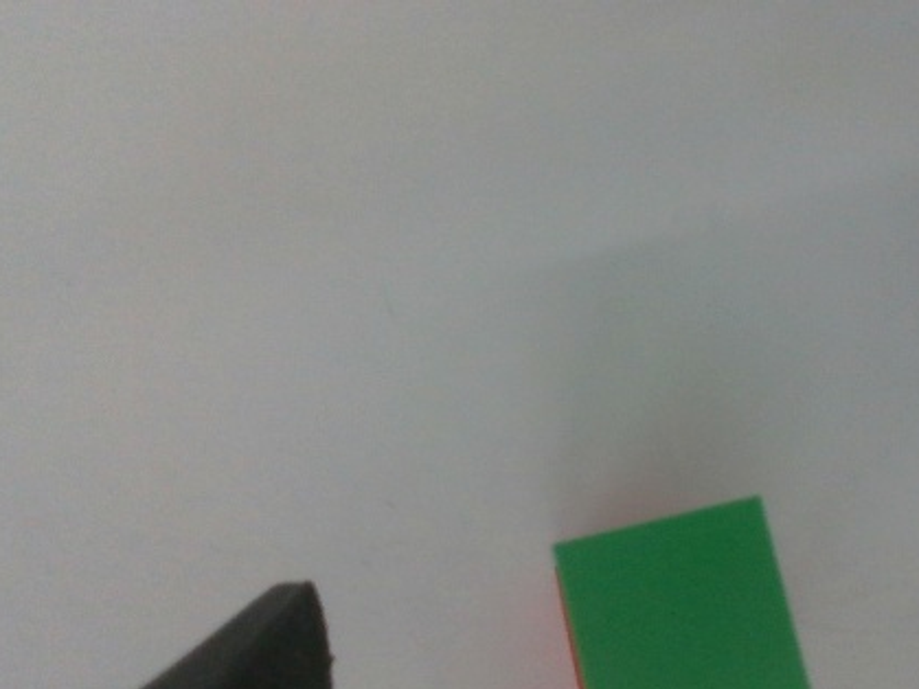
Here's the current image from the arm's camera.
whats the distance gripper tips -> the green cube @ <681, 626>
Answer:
8.9 centimeters
